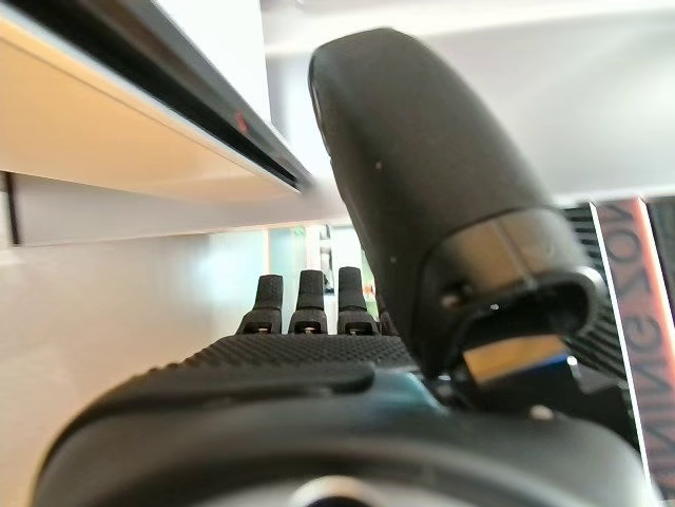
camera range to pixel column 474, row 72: 25.7 inches.
